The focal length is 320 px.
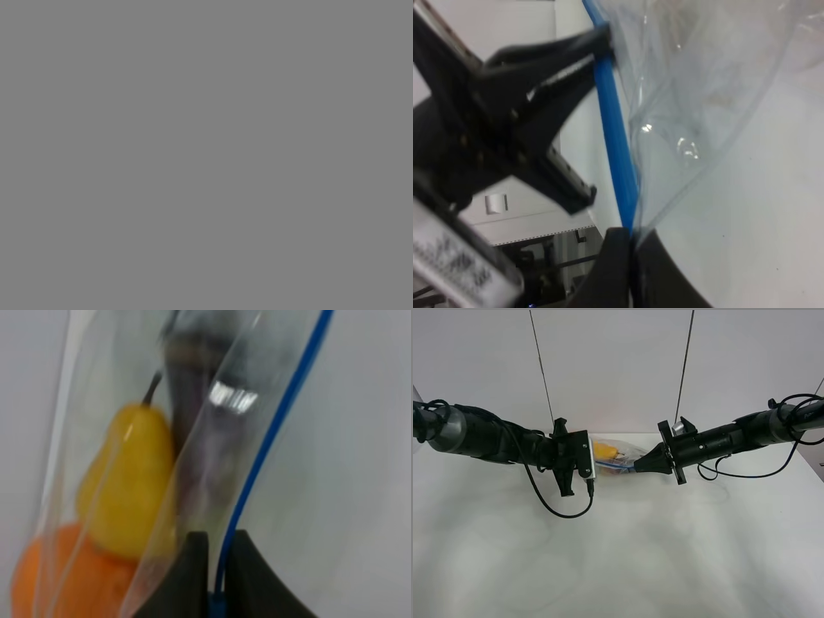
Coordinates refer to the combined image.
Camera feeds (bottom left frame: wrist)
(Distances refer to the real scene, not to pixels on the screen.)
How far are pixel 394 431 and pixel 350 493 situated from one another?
0.038 meters

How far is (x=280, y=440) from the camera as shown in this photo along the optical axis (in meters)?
0.197

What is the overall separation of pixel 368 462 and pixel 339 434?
21 mm

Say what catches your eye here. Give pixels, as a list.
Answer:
- orange [57, 586]
- yellow pear [128, 490]

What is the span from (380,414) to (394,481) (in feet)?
0.115

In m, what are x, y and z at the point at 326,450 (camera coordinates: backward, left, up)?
(-0.180, -0.069, 0.000)

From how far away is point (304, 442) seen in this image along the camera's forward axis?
0.189m

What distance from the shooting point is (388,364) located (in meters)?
0.167

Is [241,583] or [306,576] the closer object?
[241,583]

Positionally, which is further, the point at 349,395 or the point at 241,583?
the point at 349,395

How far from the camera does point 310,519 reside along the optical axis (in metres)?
0.181

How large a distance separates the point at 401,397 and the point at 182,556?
141 mm

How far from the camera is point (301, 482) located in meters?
0.186

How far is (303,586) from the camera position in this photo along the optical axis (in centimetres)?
17.8

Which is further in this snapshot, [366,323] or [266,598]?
[366,323]

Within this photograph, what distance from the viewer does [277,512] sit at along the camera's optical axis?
7.60 inches

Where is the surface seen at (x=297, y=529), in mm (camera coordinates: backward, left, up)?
(-184, -54, -46)

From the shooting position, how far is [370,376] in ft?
0.562
